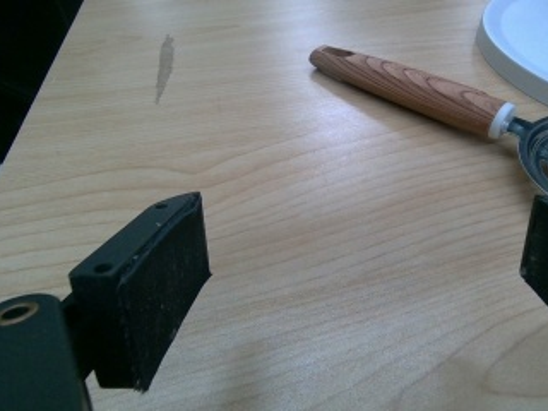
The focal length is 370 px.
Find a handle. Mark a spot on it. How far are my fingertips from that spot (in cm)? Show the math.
Where the fingertips would meet: at (358, 230), depth ~ 11.4 cm
Handle: at (440, 98), depth ~ 18.1 cm
Forward = object depth - fingertip depth = 18.1 - 11.4 = 6.7 cm
Right of the fingertips ~ 4.6 cm
Down from the fingertips ~ -6.0 cm
Total distance = sqrt(forward**2 + right**2 + down**2) = sqrt(6.7**2 + 4.6**2 + (-6.0)**2) = 10.1 cm
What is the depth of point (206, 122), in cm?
19.8
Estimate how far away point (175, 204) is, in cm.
8.8
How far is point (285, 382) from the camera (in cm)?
11.0
